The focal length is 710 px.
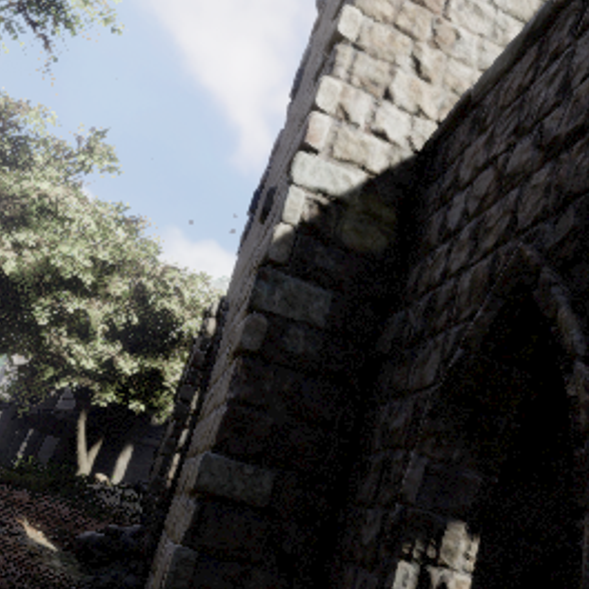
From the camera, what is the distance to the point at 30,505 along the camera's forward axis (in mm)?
13805

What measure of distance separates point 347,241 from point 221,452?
224cm

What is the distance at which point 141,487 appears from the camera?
2051cm

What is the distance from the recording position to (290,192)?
6.69 m

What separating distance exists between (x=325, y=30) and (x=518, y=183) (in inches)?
236

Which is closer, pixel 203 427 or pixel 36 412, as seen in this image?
pixel 203 427

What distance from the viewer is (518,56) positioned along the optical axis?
203 inches

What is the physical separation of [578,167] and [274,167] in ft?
24.1

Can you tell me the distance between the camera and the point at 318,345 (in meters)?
6.39

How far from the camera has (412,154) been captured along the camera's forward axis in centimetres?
710

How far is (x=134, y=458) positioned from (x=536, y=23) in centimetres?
2976

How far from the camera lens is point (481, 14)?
7.73m

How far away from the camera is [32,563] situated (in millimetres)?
10211

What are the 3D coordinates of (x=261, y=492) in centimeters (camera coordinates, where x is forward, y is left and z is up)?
(590, 24, -164)

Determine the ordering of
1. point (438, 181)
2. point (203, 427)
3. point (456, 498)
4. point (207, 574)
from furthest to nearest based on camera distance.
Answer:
point (203, 427) → point (438, 181) → point (207, 574) → point (456, 498)

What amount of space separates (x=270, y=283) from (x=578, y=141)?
10.7 feet

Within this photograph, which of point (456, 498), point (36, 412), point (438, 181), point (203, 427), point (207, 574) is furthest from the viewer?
point (36, 412)

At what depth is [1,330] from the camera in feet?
65.1

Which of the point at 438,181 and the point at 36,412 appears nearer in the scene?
the point at 438,181

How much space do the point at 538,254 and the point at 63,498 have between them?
13790 mm

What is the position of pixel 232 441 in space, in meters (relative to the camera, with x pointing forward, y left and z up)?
(6.03, 0.48, -1.24)

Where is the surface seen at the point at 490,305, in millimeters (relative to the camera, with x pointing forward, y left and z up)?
(4025, -1158, -66)
